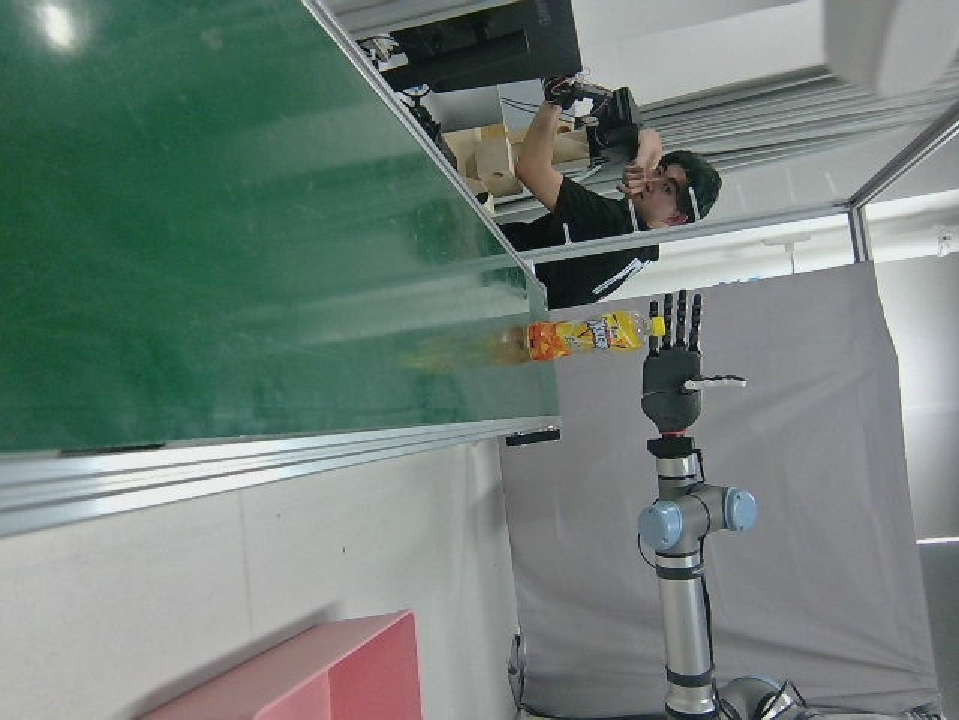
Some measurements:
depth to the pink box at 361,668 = 726 mm
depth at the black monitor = 1133 mm
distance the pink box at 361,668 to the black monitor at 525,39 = 959 mm
